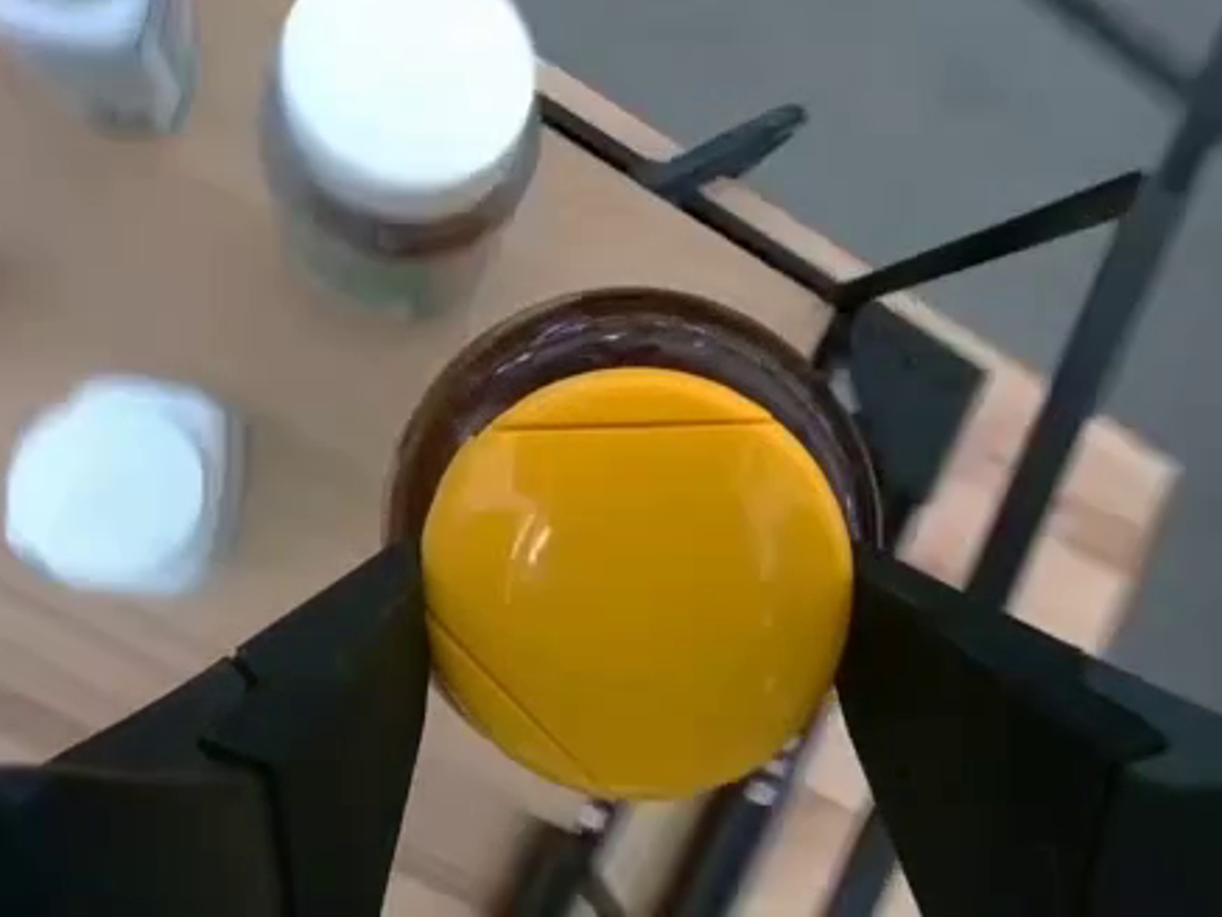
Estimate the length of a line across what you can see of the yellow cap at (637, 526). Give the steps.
Physical span ≈ 4.6 cm
Edge pixels: (637, 370), (637, 795)
Span in pixels = 795 - 370 = 425 px
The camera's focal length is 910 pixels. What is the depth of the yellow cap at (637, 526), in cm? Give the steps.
Distance = focal length · physical span / span in pixels = 910 · 4.6 / 425 = 9.8 cm
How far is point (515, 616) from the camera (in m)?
0.10
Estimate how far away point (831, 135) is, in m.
1.35
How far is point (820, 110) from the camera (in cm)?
135.0
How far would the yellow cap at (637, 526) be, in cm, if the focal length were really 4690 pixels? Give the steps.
Distance = focal length · physical span / span in pixels = 4690 · 4.6 / 425 = 50.8 cm
